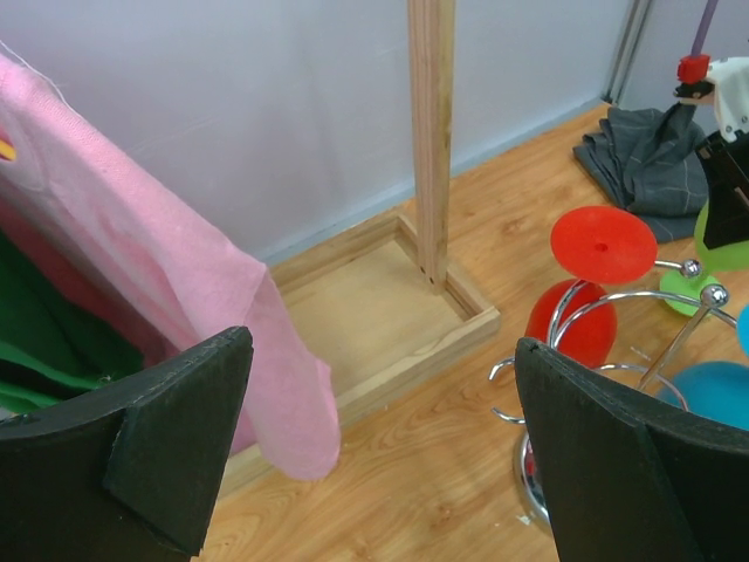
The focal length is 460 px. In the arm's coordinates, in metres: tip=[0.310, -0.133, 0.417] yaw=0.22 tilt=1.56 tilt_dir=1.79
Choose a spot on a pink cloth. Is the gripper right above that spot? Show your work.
Pink cloth: at (87, 193)
Where the gripper would land: (429, 556)
Error right in the image ≈ -0.129 m
Error up in the image ≈ 0.074 m
Image right, in the arm's axes = (cos(yaw), sin(yaw)) = (cos(0.22), sin(0.22)) = (0.976, 0.218)
Image up, in the arm's axes = (-sin(yaw), cos(yaw)) = (-0.218, 0.976)
Move = error right × image right + error up × image up = -0.129 × (0.976, 0.218) + 0.074 × (-0.218, 0.976) = (-0.142, 0.044) m
New position = tip + move = (0.310, -0.133) + (-0.142, 0.044) = (0.168, -0.089) m
Distance to move = √((-0.142)² + 0.044²) = 0.149 m
Lined up (within 0.02 m)? 0.149 ≥ 0.02, so no
